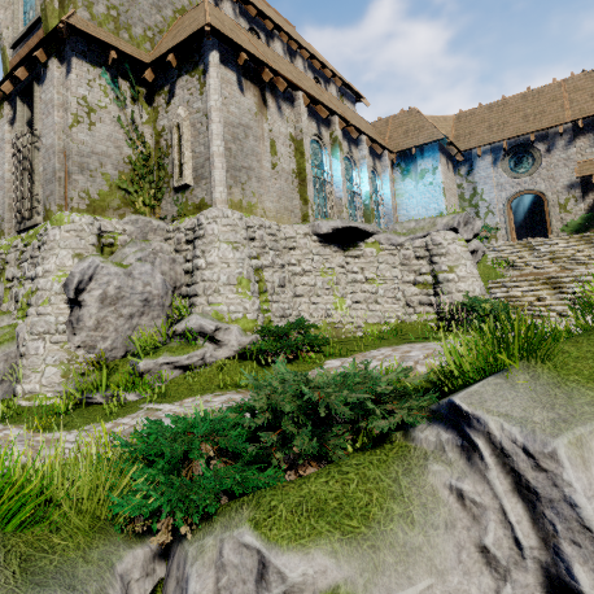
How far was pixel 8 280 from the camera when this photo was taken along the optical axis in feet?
42.6

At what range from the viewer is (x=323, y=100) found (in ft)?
61.4

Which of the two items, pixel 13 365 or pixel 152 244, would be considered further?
pixel 152 244

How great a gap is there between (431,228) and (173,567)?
14.1 m

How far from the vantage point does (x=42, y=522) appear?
3.44 meters

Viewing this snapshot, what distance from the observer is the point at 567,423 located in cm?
364

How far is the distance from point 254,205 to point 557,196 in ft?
58.9

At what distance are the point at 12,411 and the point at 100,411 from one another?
1.81 m

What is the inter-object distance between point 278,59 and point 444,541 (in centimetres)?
1888

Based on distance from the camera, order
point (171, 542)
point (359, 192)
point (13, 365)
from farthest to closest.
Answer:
point (359, 192) > point (13, 365) > point (171, 542)

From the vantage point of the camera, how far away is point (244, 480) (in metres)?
4.44

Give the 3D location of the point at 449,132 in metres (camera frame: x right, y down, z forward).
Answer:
(9.58, -10.52, 26.58)

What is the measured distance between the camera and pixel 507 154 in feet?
80.2

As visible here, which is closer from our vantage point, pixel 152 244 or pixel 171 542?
pixel 171 542

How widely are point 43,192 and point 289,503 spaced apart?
12.8 m

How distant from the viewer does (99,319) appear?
10.1 meters

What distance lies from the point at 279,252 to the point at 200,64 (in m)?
6.72

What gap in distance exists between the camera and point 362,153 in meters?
21.6

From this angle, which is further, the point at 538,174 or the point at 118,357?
the point at 538,174

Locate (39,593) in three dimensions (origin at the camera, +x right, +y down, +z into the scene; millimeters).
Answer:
(-1823, 2077, 2930)

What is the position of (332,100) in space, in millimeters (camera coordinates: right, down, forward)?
(1816, -10396, 21417)

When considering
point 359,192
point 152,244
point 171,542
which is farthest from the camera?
point 359,192

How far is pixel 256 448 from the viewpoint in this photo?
4.27 m
